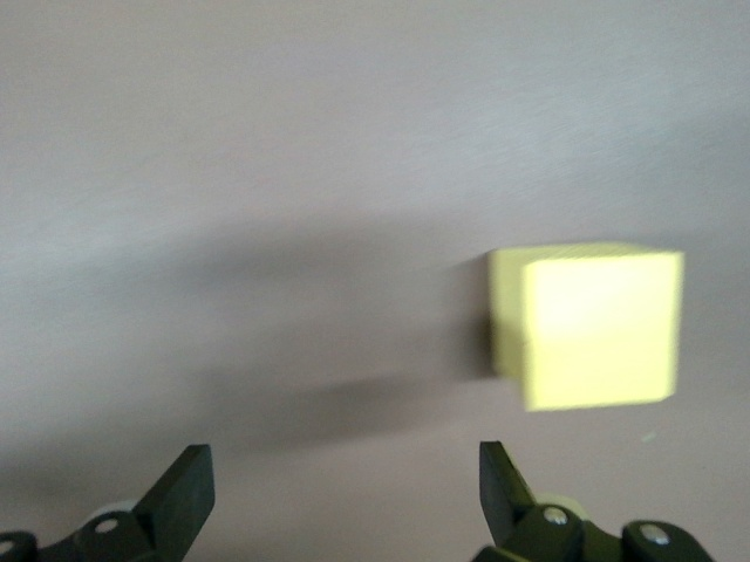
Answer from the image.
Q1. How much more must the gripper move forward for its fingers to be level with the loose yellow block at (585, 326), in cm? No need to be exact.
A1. 2 cm.

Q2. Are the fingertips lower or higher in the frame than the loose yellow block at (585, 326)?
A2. Lower.

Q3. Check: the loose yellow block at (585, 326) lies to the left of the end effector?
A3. No.

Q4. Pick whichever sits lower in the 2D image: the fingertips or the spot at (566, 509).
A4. The spot at (566, 509).

